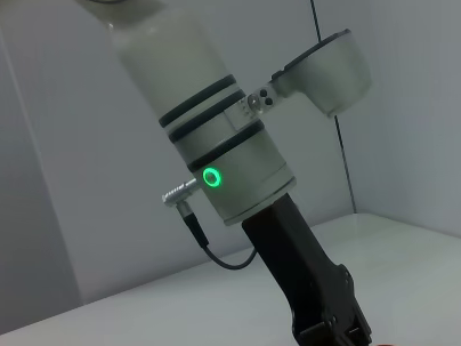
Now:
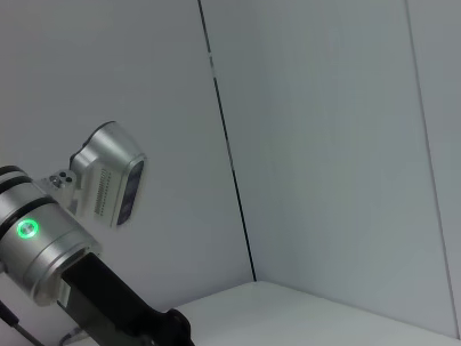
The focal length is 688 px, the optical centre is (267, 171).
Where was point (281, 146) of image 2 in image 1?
[384, 73]
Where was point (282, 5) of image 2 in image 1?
out of view
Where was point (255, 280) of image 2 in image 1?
[355, 212]
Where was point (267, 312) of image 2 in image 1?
[371, 242]
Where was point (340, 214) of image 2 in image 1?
[448, 141]
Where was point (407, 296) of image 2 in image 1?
out of view
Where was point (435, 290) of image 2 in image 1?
out of view
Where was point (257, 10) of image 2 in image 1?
out of view
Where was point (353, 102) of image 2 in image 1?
out of view
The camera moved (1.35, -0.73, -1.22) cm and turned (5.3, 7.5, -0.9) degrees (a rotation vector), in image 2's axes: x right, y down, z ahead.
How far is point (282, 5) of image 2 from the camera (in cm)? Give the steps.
In image 1: out of view, so can't triangulate
Depth ≈ 73.9 cm
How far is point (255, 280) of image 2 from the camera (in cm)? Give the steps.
In image 1: (355, 212)
Lens distortion: small
With the camera's turn undone = (355, 212) rotated by (-5.3, -7.5, 0.9) degrees = (264, 277)
Disparity in x = 264 - 255 = 9 px, too small to triangulate
Depth ≈ 97.8 cm
